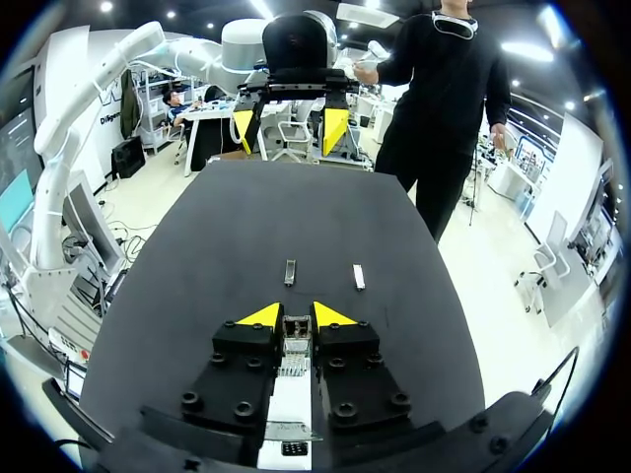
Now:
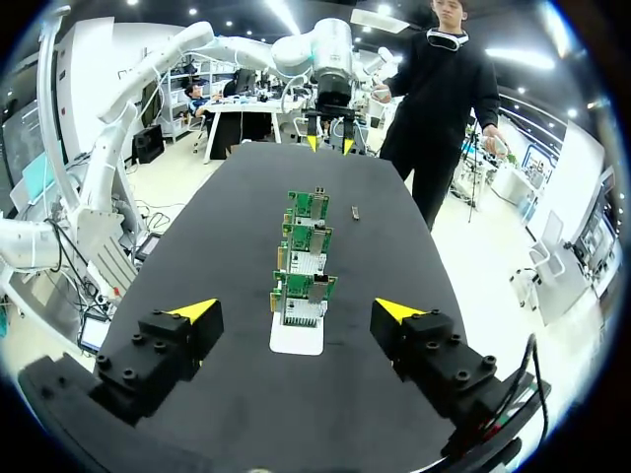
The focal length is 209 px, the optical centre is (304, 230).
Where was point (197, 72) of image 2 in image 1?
[177, 78]
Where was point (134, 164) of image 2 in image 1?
[115, 179]
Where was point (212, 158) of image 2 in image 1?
[193, 169]
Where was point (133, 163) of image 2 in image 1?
[114, 178]
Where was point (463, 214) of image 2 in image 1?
[464, 216]
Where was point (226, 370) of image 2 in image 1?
out of view
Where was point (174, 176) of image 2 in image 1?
[153, 193]
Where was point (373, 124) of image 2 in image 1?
[362, 123]
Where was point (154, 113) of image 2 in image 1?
[133, 124]
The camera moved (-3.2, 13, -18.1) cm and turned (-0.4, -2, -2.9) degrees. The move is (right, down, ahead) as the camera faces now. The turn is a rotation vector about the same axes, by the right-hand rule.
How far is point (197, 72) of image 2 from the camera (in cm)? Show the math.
Same point in image 1: (177, 78)
Lens distortion: too large to triangulate
Depth by eye ≈ 292.7 cm
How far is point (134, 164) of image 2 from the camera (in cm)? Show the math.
Same point in image 1: (115, 179)
Lens distortion: too large to triangulate
Depth by eye ≈ 244.1 cm
